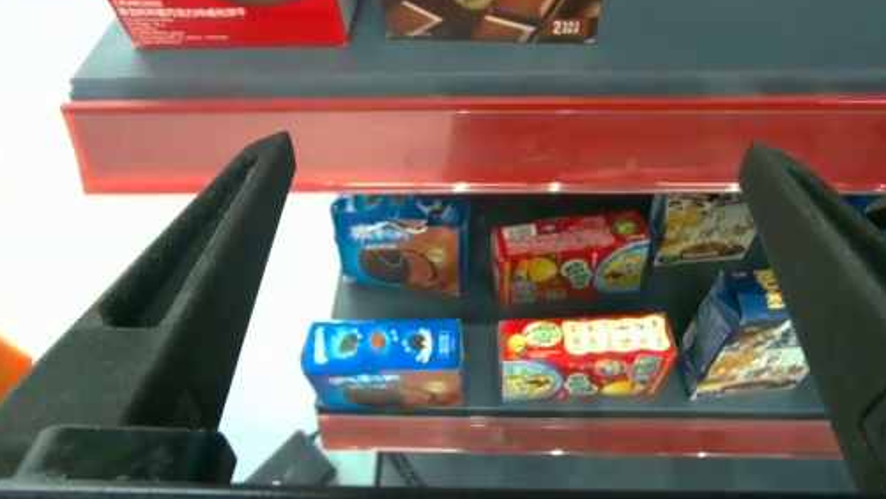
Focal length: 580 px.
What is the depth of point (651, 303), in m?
0.618
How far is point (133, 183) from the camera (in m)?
0.247
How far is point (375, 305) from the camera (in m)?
0.634
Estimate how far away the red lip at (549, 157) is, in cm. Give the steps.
Real size ≈ 3.9 cm
Edge pixels: (549, 99), (549, 190)
Size in the image = 190 − 99 = 91 px
Distance from the camera = focal length × real size ÷ size in the image = 580 × 3.9 ÷ 91 = 24.9 cm
